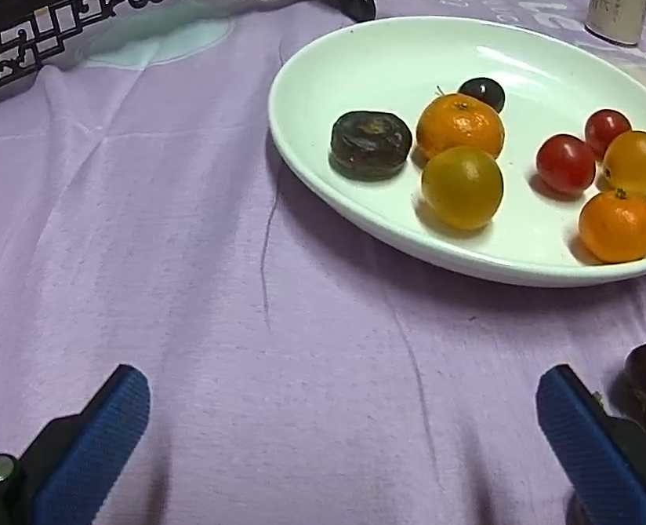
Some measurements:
depth at the surface at (432, 448) (cm) = 15.5
real distance the surface at (614, 465) to the surface at (288, 273) (cm) = 15.5
the surface at (614, 465) z-depth (cm) = 7.1
distance the surface at (432, 448) to the surface at (361, 517) (cm) = 3.4
